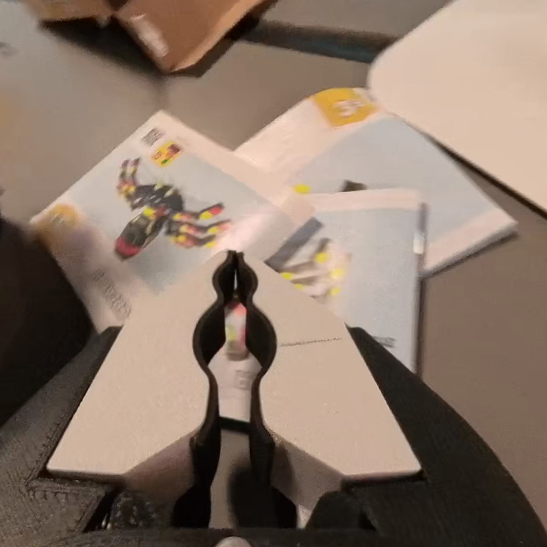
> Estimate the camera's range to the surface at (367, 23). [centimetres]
23.6 cm or so.
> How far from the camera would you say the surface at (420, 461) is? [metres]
Depth: 0.067 m.
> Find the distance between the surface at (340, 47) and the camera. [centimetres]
The depth is 23.2 cm.
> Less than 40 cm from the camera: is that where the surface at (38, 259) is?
yes
